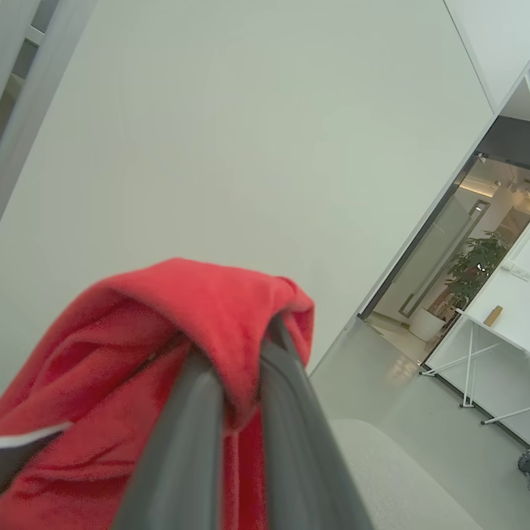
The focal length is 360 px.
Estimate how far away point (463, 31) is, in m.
0.743
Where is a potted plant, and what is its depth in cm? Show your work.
Position in the image: (475, 262)
Edge pixels: (418, 337), (497, 232)
Span in pixels = √((497 − 418)² + (337 − 232)²) = 131 px
Actual span ≈ 148.3 cm
Depth = focal length × actual span ÷ span in pixels = 360 × 148.3 ÷ 131 = 407.5 cm
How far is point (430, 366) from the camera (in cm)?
362.9
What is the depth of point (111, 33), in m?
0.458
